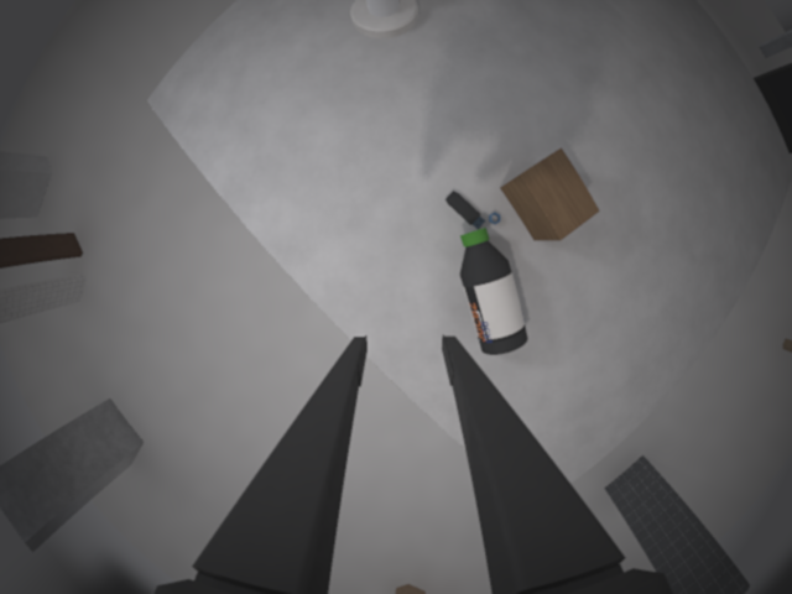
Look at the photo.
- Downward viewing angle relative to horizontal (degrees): 79
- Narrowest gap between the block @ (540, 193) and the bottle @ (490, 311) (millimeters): 47
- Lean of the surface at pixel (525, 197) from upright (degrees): 0
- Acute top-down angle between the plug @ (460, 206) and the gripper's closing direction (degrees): 43
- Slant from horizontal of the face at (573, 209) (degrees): 0
